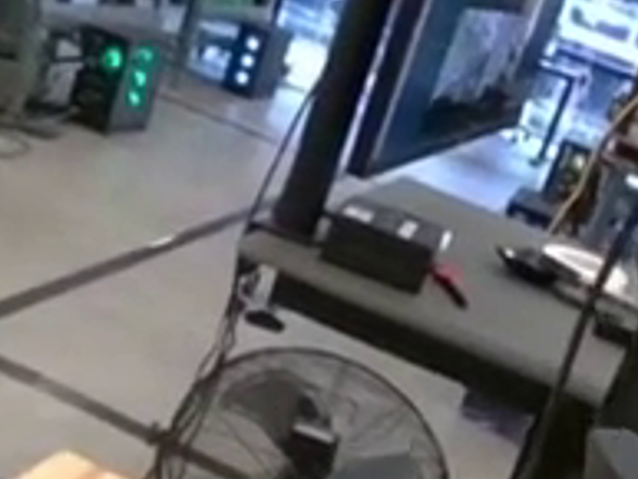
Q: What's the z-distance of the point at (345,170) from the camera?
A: 3.6 ft
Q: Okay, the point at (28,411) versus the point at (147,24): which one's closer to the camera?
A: the point at (28,411)
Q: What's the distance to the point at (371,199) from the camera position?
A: 4.2 ft
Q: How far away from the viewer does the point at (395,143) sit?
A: 3.5 ft
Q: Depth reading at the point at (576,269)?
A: 4.3 ft
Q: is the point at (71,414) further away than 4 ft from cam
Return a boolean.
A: true
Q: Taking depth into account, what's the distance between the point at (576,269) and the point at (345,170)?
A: 1.2 ft
